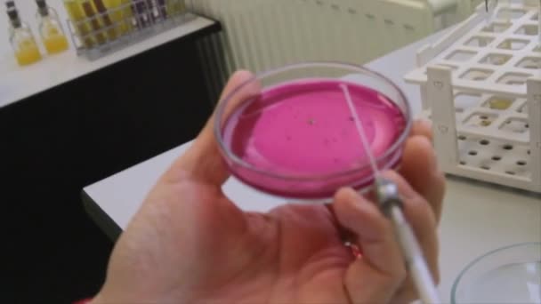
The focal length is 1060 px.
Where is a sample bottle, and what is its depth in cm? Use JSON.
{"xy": [21, 38], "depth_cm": 150.8}
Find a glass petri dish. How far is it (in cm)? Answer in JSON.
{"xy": [310, 128], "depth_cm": 58.2}
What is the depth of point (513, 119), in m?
0.744
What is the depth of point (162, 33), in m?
1.549
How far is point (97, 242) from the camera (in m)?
1.564
